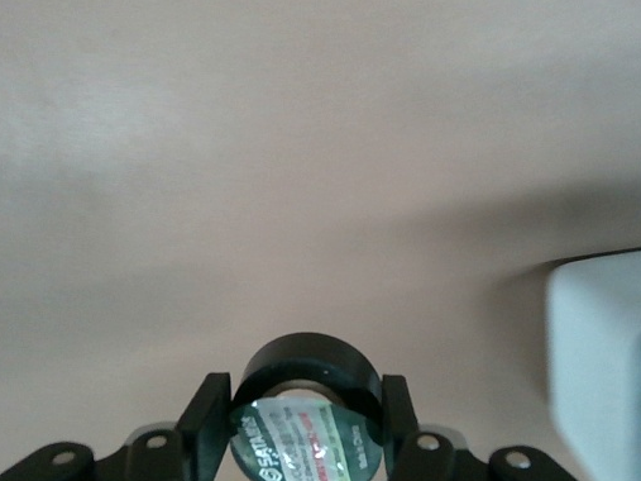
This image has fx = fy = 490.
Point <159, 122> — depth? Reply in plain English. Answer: In camera coordinates, point <159, 122> has a depth of 331 mm.
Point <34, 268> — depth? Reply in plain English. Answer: In camera coordinates, point <34, 268> has a depth of 361 mm.
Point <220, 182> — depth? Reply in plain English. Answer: In camera coordinates, point <220, 182> has a depth of 341 mm.
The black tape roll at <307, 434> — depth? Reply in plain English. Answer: In camera coordinates, the black tape roll at <307, 434> has a depth of 144 mm.
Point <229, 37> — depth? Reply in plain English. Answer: In camera coordinates, point <229, 37> has a depth of 315 mm.
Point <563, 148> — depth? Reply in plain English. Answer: In camera coordinates, point <563, 148> has a depth of 328 mm.
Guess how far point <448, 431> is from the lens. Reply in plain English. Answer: Point <448, 431> appears at a camera distance of 383 mm.
